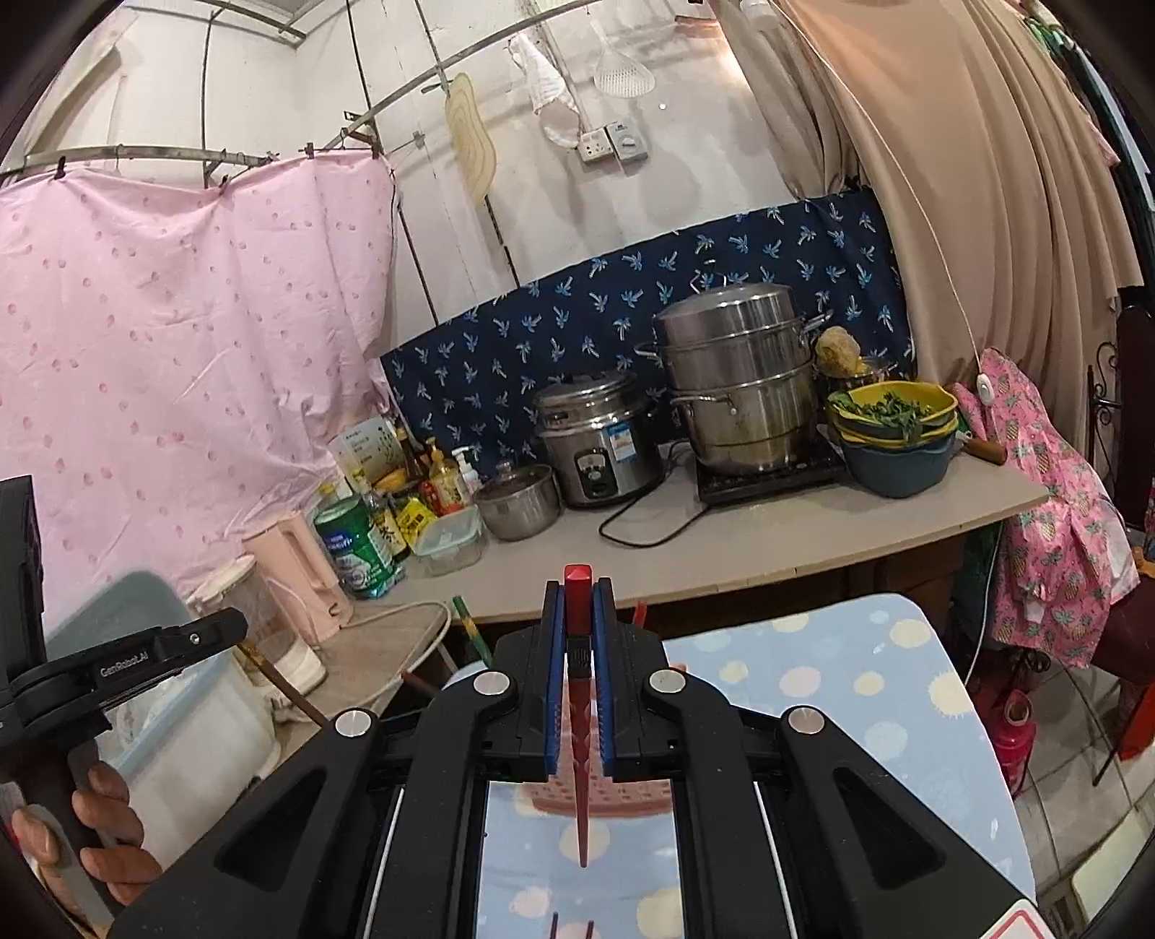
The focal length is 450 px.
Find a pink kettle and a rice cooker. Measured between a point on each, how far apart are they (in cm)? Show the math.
Pink kettle: at (300, 578), depth ≈ 68.8 cm
Rice cooker: at (600, 441), depth ≈ 89.4 cm
Difference in the image plane ≈ 60.6 cm
Depth difference = 89.4 - 68.8 = 20.6 cm
Straight-line distance = sqrt(difference in the image plane^2 + depth difference^2) = sqrt(60.6^2 + 20.6^2) = 64.0 cm
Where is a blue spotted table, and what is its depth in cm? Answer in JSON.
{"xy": [867, 687], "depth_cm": 37.2}
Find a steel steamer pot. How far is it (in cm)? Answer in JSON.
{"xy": [737, 376], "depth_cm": 69.6}
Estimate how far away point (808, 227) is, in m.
0.849
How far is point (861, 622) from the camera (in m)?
0.460
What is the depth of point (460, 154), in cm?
87.4
